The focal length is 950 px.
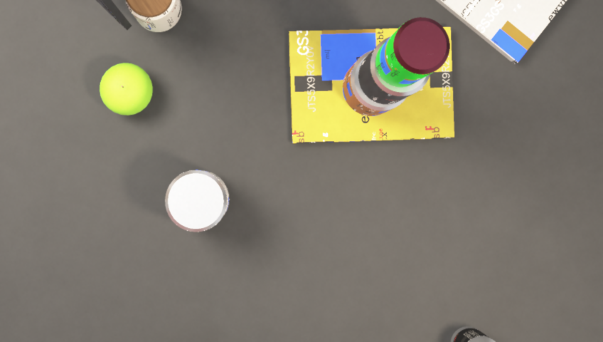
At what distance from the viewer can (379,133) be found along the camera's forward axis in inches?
48.73

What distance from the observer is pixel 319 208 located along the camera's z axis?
4.095 ft

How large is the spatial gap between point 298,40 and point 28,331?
51.4cm

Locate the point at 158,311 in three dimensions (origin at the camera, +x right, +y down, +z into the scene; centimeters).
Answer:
(-18.6, 18.3, 123.7)

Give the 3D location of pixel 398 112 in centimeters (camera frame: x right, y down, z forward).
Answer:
(12.7, -7.7, 123.9)

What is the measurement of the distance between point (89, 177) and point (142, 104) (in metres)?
0.125

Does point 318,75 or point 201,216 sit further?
point 318,75

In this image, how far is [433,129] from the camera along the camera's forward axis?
4.073 ft

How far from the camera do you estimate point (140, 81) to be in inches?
46.57

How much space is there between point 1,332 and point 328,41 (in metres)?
0.567

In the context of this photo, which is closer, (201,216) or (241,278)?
(201,216)

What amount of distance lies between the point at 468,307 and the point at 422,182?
6.94 inches

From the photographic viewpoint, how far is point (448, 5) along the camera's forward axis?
4.075 feet

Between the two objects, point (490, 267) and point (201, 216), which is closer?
point (201, 216)

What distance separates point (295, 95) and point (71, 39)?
0.986 ft

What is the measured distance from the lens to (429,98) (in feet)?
4.073

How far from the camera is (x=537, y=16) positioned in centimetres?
124.8

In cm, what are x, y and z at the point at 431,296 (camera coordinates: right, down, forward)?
(17.3, 16.7, 125.5)

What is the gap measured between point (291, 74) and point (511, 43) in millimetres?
293

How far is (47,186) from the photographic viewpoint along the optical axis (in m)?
1.230

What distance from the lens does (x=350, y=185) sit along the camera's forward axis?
125.1cm
